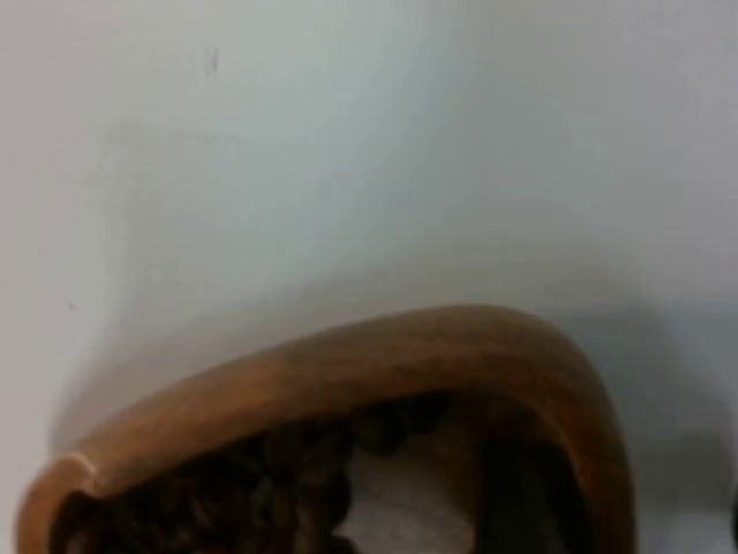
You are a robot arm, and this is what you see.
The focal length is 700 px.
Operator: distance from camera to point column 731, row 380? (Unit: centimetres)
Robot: 13 centimetres
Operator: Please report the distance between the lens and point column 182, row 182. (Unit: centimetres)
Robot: 12 centimetres
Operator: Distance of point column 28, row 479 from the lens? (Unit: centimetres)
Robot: 13 centimetres
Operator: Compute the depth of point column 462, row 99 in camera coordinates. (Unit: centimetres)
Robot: 12 centimetres
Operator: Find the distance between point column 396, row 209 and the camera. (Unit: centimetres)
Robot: 12 centimetres
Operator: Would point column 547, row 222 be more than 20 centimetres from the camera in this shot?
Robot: nope
